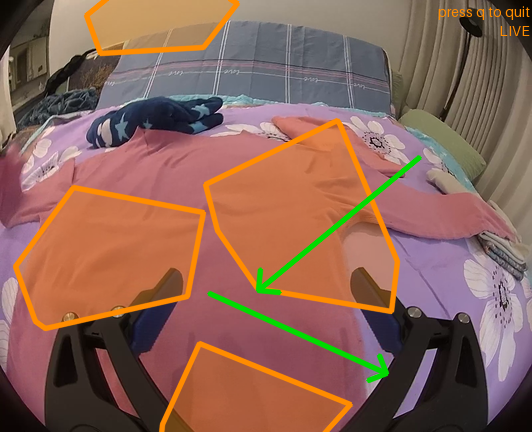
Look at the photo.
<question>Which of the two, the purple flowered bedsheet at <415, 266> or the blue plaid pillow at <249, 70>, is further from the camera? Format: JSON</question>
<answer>{"answer": "blue plaid pillow"}</answer>
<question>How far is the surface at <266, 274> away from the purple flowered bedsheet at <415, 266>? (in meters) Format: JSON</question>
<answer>{"answer_m": 0.156}</answer>
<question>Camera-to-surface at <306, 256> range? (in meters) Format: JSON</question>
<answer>{"answer_m": 0.172}</answer>
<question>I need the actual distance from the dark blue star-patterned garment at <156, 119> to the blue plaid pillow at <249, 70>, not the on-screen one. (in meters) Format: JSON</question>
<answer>{"answer_m": 0.669}</answer>
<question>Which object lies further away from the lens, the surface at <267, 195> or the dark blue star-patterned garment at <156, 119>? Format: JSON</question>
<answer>{"answer": "dark blue star-patterned garment at <156, 119>"}</answer>
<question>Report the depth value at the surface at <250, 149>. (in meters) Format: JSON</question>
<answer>{"answer_m": 0.297}</answer>
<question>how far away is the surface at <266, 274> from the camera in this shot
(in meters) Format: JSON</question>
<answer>{"answer_m": 0.160}</answer>
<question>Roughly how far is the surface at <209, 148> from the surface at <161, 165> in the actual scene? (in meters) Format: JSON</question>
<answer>{"answer_m": 0.079}</answer>
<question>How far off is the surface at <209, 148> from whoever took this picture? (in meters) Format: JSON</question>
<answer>{"answer_m": 0.295}</answer>
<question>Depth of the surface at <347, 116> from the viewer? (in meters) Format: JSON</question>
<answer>{"answer_m": 0.562}</answer>
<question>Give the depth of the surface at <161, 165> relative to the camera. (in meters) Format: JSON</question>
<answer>{"answer_m": 0.259}</answer>
